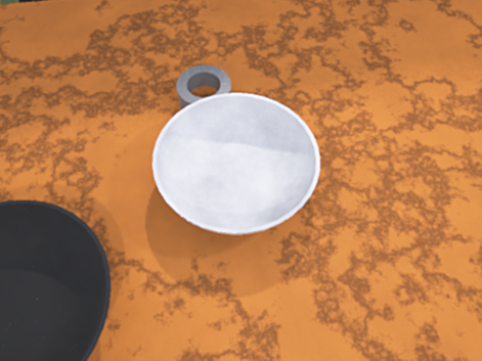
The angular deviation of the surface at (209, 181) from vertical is 90 degrees.
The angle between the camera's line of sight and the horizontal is 59 degrees.
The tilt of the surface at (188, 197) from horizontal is 34 degrees.
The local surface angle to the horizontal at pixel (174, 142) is 55 degrees.
